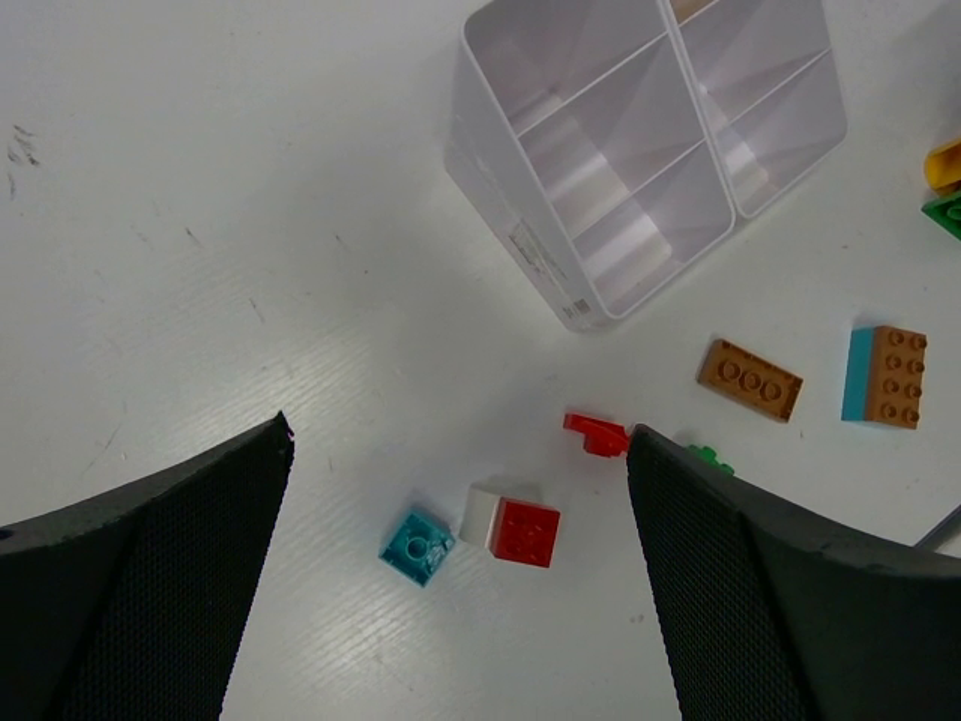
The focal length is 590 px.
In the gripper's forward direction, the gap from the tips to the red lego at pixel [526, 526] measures 6.0 centimeters.
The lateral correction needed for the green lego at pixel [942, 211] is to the right.
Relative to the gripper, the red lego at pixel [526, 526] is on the right.
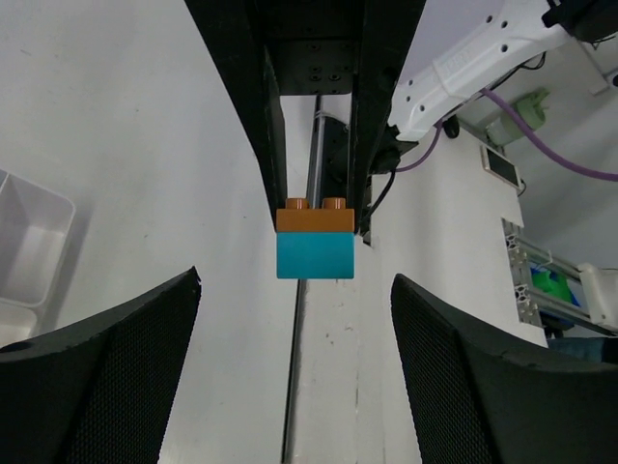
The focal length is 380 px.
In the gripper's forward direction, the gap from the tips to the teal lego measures 0.9 centimeters.
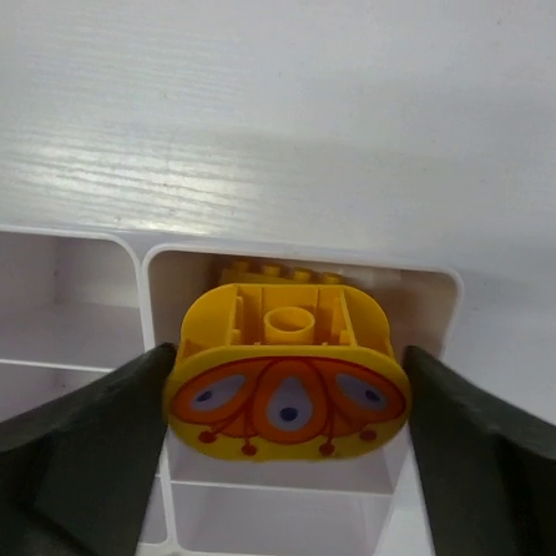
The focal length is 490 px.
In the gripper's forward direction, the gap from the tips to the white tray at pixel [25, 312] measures 6.9 centimeters.
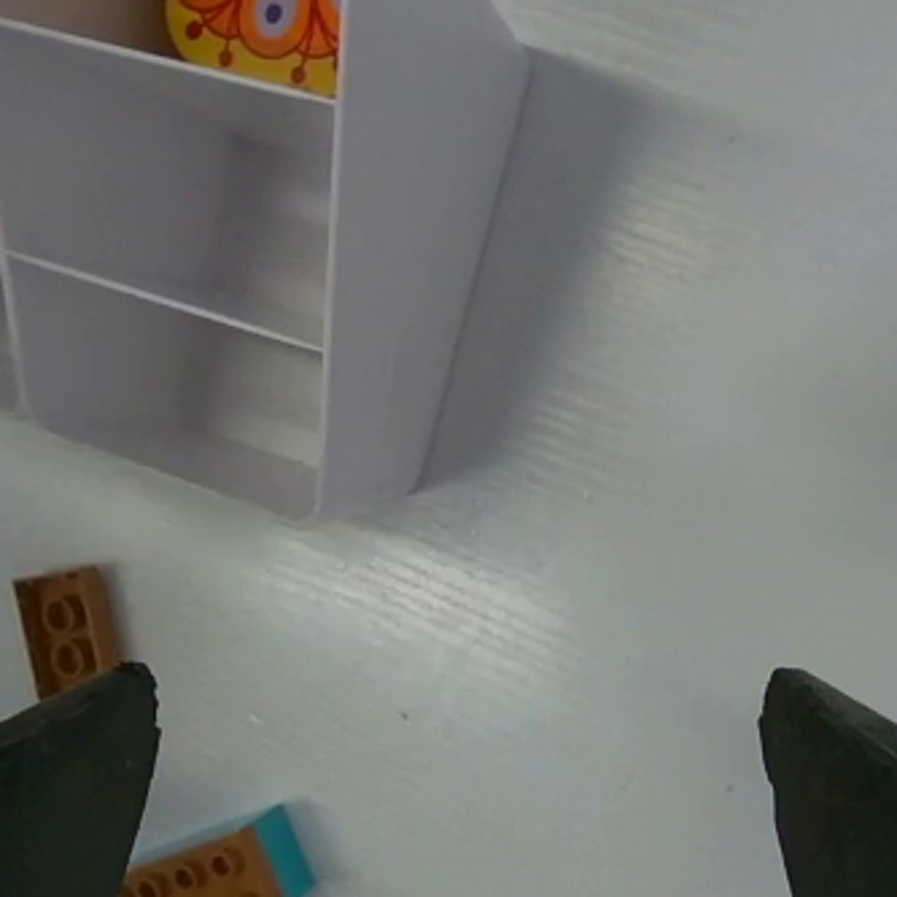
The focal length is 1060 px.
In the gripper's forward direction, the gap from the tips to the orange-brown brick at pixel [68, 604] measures 14.5 centimeters.
